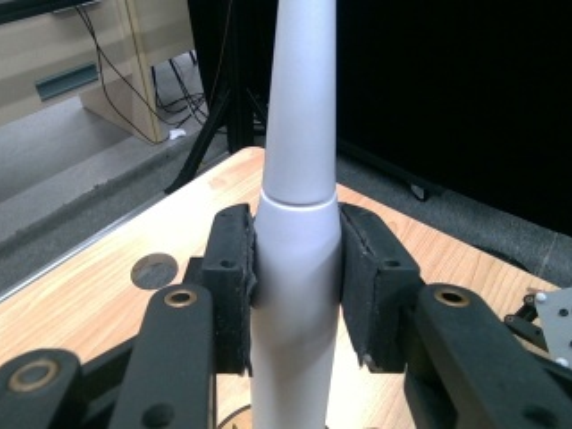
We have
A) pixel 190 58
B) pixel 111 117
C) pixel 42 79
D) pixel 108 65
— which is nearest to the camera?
pixel 42 79

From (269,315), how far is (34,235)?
142.8 centimetres

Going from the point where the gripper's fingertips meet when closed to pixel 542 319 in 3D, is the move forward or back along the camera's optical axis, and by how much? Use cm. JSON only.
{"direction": "forward", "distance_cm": 13.6}

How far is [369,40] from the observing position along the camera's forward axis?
1.122 meters

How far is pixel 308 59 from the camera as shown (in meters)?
0.079

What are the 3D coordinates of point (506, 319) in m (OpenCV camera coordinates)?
(0.175, 0.083, 0.322)

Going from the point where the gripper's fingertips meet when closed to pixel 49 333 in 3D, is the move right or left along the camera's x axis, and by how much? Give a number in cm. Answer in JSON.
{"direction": "left", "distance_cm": 22.0}

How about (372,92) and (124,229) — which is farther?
(372,92)

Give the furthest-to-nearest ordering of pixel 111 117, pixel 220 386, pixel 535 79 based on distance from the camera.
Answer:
pixel 111 117 → pixel 535 79 → pixel 220 386

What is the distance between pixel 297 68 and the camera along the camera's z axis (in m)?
0.079

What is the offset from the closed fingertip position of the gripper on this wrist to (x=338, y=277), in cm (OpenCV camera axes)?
(1.3, 0.9, -1.4)

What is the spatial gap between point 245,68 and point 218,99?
0.155 m

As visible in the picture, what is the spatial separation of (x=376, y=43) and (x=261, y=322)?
1160mm

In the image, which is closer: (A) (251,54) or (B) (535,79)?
(B) (535,79)

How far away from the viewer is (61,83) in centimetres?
122.6

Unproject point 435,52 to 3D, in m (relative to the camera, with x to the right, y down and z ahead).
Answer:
(0.383, -0.419, 1.033)

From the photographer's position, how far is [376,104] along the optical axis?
1.225m

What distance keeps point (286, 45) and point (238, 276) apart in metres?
0.047

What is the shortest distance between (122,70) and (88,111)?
1.957ft

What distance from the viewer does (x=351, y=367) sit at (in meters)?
0.334

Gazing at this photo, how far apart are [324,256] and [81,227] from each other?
1390mm

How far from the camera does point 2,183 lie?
1.428 meters

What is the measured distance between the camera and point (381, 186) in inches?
63.01

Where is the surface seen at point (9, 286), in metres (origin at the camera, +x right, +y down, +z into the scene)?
(-0.833, 0.219, 1.098)

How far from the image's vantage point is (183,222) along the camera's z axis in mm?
453

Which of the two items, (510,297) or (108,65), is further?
(108,65)

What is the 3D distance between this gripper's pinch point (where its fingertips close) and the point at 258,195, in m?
0.380
